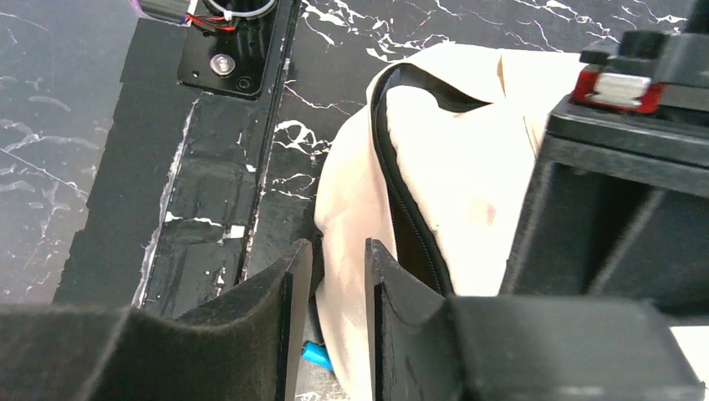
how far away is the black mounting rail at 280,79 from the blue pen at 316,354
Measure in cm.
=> roughly 23.4 centimetres
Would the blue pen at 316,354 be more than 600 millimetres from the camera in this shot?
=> no
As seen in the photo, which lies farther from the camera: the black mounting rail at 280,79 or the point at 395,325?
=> That would be the black mounting rail at 280,79.
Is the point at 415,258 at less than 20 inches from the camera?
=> yes
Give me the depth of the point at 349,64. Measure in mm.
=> Depth: 342 millimetres.
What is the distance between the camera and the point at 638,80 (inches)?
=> I'd say 3.3 inches.
